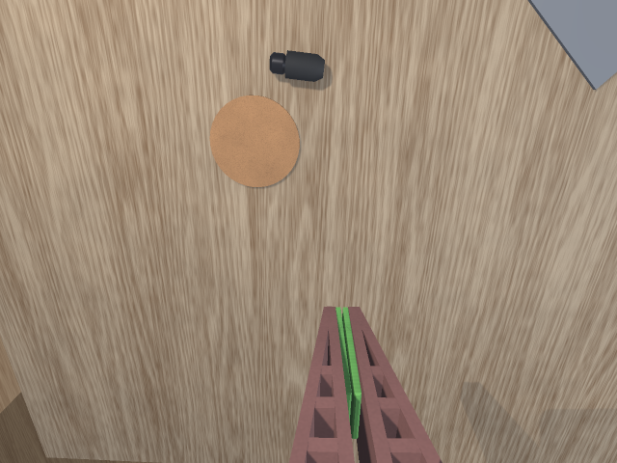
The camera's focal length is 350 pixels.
Question: Guess how far the plug at column 297, row 66 is from the lens. Answer in centimetres. Round it. Answer in JSON.
Answer: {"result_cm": 29}

Question: What's the depth of the coaster at column 254, row 141 in this frame? Answer in centimetres. Round it. Answer in JSON.
Answer: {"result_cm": 33}

Question: Determine whether the spot at column 289, row 397 is located at a distance greater than 30 centimeters from the camera. Answer in JSON.
Answer: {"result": true}

